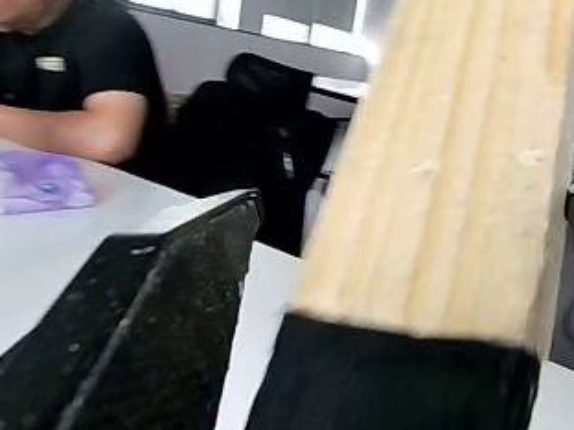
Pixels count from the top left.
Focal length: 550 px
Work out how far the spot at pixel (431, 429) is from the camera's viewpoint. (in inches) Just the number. 3.5
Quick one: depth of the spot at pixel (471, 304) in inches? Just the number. 3.8
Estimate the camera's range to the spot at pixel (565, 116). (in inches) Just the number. 4.1
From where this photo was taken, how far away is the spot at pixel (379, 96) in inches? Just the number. 4.9
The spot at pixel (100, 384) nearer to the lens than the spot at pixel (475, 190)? yes
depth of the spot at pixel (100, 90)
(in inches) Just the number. 42.5
